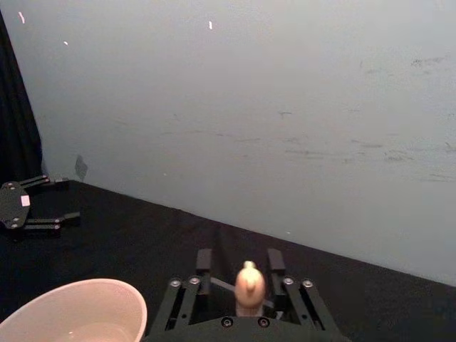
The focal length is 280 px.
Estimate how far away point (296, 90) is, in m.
0.41
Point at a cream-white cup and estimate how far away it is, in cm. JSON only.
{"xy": [70, 313], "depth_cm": 28.5}
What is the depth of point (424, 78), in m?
0.33
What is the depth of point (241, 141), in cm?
48.8
